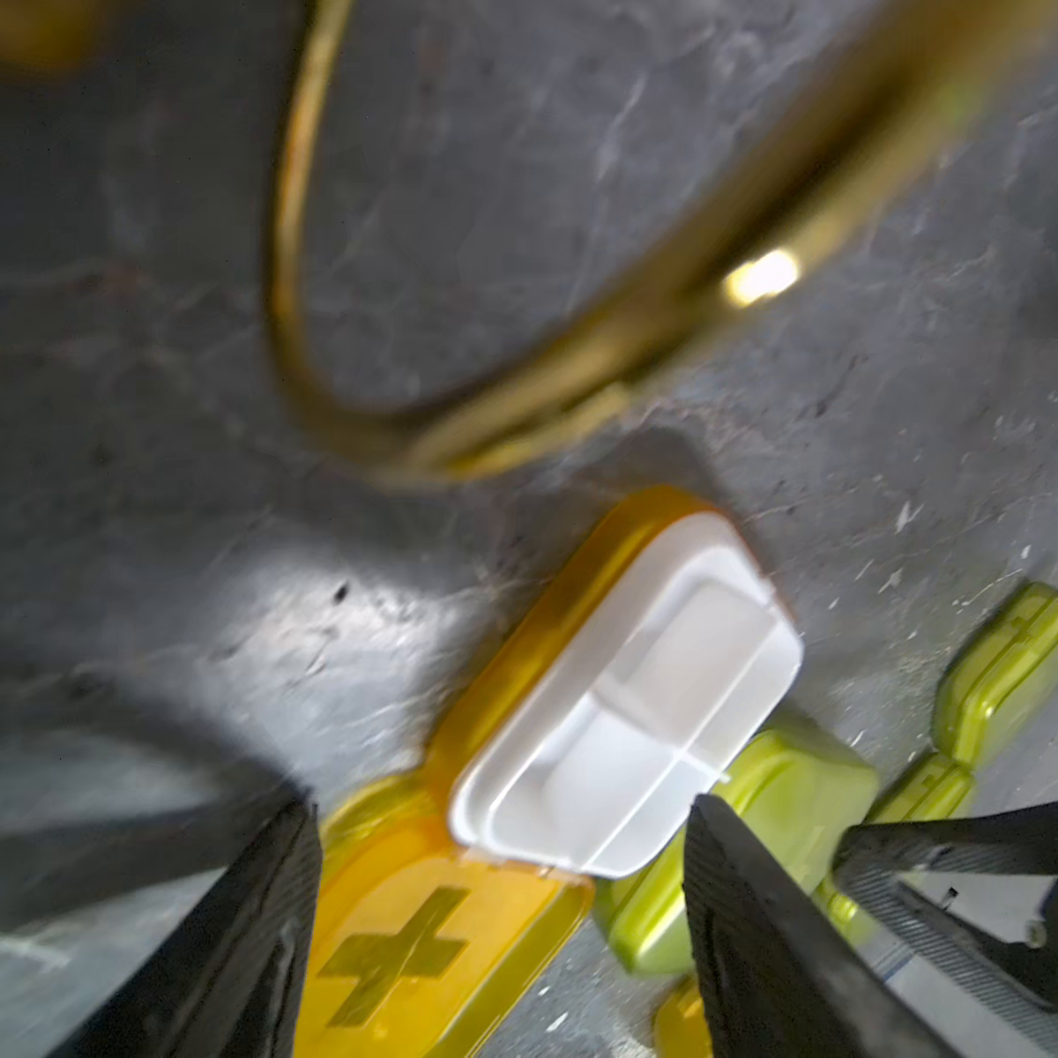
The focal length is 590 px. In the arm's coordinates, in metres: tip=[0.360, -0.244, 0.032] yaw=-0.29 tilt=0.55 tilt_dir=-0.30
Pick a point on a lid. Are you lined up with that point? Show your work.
Lid: at (418, 944)
Spot straight below the gripper: (497, 835)
Offset right in the image: about -0.012 m
Offset up in the image: about -0.035 m
Image right, in the arm's axes = (cos(yaw), sin(yaw)) = (cos(-0.29), sin(-0.29)) = (0.958, -0.286)
Image up, in the arm's axes = (-sin(yaw), cos(yaw)) = (0.286, 0.958)
Move = offset right * image right + offset up * image up = -0.012 * (0.958, -0.286) + (-0.035) * (0.286, 0.958) = (-0.022, -0.030) m
Target = tip + move = (0.360, -0.244) + (-0.022, -0.030) = (0.338, -0.274) m
Length of the move = sqrt((-0.022)^2 + (-0.030)^2) = 0.037 m
Lined up (within 0.02 m)? 0.037 >= 0.02, so no
